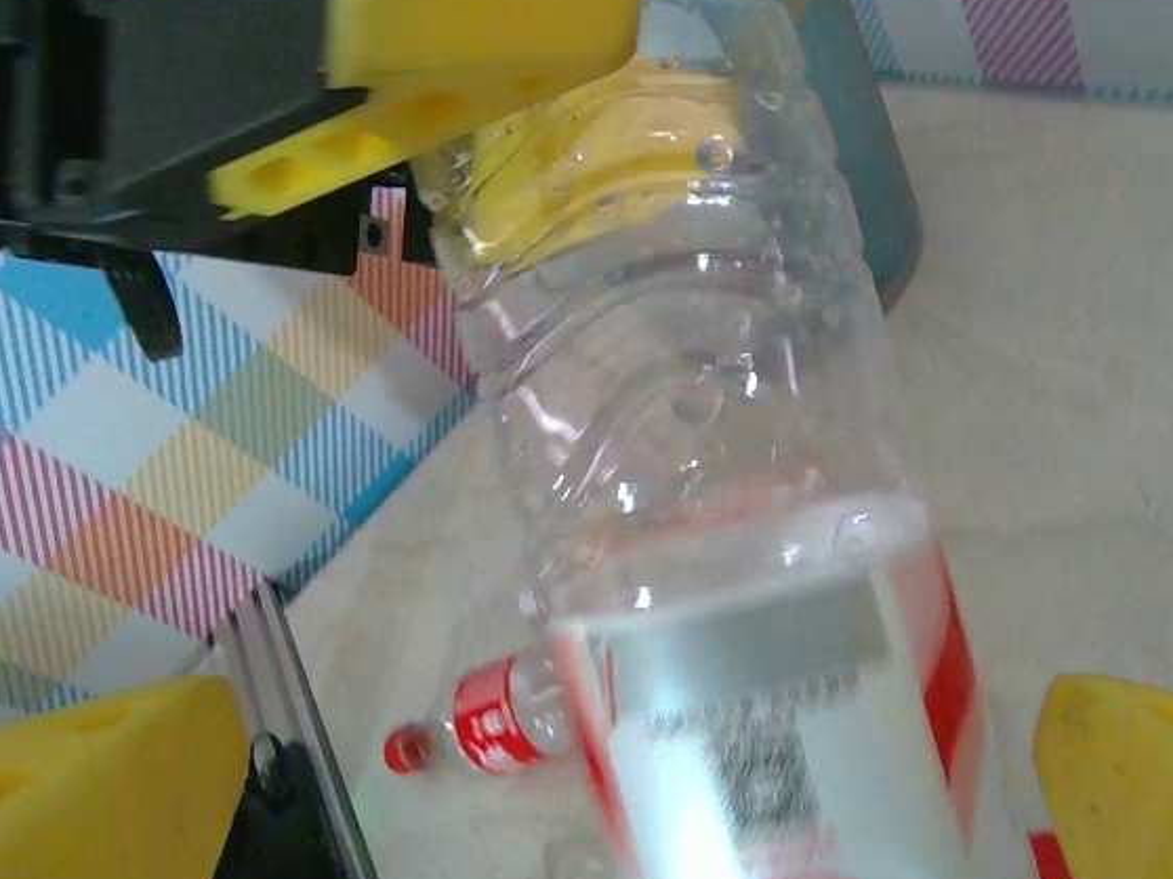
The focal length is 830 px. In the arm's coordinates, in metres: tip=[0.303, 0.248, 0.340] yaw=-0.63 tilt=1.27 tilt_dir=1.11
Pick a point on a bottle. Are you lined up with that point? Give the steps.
Bottle: pixel (701, 430)
Spot straight below the gripper: (715, 774)
Offset right in the image ≈ 0.009 m
Offset up in the image ≈ 0.041 m
Image right, in the arm's axes = (cos(yaw), sin(yaw)) = (cos(-0.63), sin(-0.63)) = (0.808, -0.589)
Image up, in the arm's axes = (-sin(yaw), cos(yaw)) = (0.589, 0.808)
Move = offset right × image right + offset up × image up = 0.009 × (0.808, -0.589) + 0.041 × (0.589, 0.808) = (0.031, 0.028) m
New position = tip + move = (0.303, 0.248) + (0.031, 0.028) = (0.334, 0.276) m
Length of the move = √(0.031² + 0.028²) = 0.042 m
Lined up (within 0.02 m)? 0.042 ≥ 0.02, so no
